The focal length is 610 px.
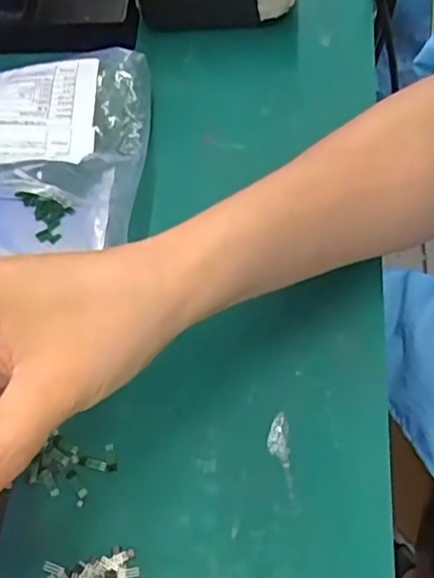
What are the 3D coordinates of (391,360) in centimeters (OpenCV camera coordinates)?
(15.2, 6.3, 53.2)

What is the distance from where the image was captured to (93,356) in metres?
0.20

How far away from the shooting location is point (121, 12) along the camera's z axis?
37.5cm

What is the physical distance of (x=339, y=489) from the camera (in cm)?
25.7

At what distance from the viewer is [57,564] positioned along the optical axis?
250 millimetres

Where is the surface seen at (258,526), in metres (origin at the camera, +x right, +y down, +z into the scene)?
(0.017, 0.100, 0.252)

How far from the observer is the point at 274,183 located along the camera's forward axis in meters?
0.25

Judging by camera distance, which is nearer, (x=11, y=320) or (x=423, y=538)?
(x=11, y=320)

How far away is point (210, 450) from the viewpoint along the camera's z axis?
269 mm

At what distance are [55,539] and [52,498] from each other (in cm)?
1.7

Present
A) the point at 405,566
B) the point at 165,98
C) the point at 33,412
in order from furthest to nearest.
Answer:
the point at 405,566, the point at 165,98, the point at 33,412

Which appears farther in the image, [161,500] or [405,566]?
[405,566]

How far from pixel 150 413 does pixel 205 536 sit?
59mm

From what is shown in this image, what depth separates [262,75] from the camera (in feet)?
1.20

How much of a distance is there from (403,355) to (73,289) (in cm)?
38.3

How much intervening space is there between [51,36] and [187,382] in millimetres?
234

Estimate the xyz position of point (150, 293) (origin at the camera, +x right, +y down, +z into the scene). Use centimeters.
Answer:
(-2.2, 0.2, 20.5)

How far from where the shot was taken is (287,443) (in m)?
0.27

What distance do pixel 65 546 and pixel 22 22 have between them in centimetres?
30.1

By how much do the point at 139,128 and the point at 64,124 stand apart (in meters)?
0.04

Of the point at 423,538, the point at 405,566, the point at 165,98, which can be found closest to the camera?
the point at 165,98

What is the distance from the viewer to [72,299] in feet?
0.64
